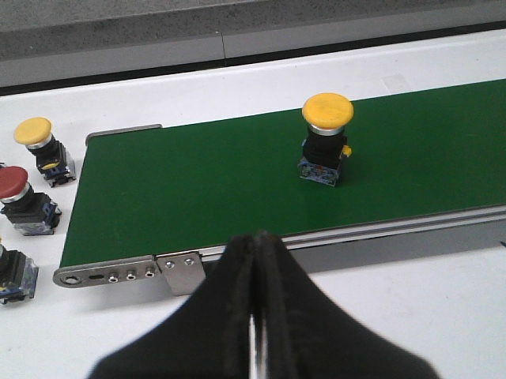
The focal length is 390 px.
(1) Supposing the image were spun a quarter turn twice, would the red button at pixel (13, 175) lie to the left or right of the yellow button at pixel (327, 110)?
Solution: right
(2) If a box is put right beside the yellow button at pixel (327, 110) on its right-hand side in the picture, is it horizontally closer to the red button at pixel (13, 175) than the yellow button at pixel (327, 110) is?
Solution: no
